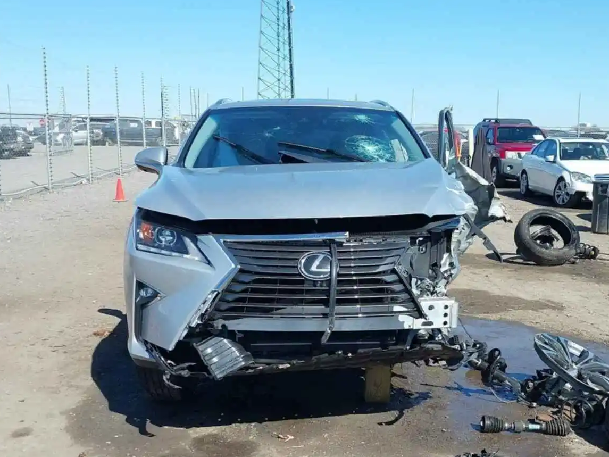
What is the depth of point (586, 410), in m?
4.953
